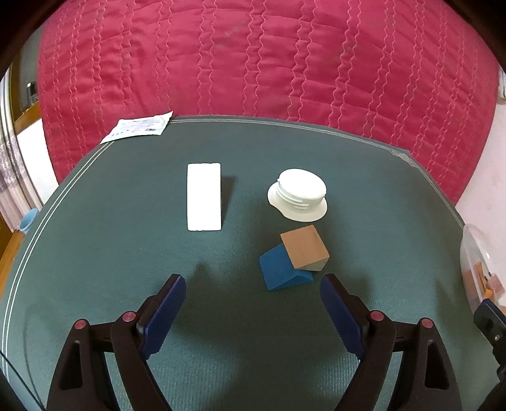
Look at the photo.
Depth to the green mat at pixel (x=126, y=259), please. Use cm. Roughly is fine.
14 cm
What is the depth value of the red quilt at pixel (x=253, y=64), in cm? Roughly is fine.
31 cm
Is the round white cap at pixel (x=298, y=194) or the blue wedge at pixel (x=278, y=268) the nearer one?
the blue wedge
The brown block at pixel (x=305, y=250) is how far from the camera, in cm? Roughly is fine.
14 cm
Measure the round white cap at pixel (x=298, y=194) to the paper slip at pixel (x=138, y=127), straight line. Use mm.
353 mm
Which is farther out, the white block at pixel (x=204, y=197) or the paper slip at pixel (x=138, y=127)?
the paper slip
